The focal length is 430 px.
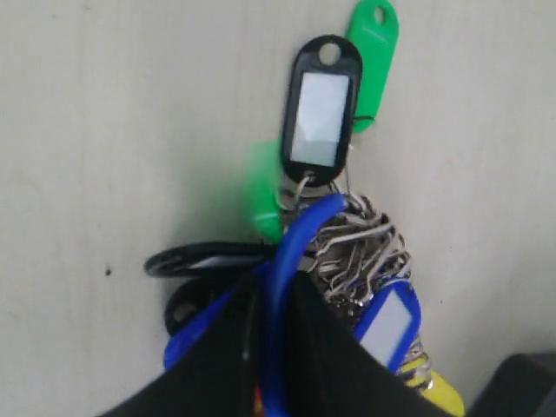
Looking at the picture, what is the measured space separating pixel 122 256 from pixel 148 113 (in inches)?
1.54

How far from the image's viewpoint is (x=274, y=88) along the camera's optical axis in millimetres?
134

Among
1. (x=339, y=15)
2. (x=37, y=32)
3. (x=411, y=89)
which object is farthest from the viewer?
(x=411, y=89)

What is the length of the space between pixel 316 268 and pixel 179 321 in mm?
46

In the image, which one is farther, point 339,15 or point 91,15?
point 339,15

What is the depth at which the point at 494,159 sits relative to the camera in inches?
8.19

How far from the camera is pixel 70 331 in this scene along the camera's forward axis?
0.11 meters

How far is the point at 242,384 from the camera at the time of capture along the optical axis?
67mm

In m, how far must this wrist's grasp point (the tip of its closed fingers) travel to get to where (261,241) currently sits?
0.03

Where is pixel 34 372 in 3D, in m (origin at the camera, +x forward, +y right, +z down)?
(0.110, -0.062, 0.046)

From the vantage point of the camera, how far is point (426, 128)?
17.8 cm

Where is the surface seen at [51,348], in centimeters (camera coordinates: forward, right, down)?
(11.2, -5.8, 4.1)

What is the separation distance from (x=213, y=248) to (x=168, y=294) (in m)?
0.03

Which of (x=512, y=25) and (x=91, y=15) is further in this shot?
(x=512, y=25)

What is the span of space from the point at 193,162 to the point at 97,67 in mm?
34

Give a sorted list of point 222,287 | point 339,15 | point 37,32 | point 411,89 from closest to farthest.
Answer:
point 37,32 < point 222,287 < point 339,15 < point 411,89

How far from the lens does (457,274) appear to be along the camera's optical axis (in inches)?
8.08

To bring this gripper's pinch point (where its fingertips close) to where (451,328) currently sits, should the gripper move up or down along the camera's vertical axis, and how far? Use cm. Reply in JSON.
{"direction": "down", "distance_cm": 3.5}

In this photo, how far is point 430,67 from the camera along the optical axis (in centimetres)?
17.4

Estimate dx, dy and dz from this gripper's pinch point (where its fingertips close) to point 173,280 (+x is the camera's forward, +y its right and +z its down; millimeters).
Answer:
(5, -30, -6)

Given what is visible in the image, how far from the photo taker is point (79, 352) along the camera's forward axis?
116mm

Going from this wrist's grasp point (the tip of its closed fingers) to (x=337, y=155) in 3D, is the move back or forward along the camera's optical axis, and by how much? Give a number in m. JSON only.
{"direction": "forward", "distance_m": 0.022}

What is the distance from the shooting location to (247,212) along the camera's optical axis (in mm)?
135

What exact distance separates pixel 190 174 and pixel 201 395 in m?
0.07

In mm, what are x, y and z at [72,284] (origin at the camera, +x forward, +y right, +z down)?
(111, -52, 24)

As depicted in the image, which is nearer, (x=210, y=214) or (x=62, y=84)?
(x=62, y=84)

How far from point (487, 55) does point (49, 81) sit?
0.18 m
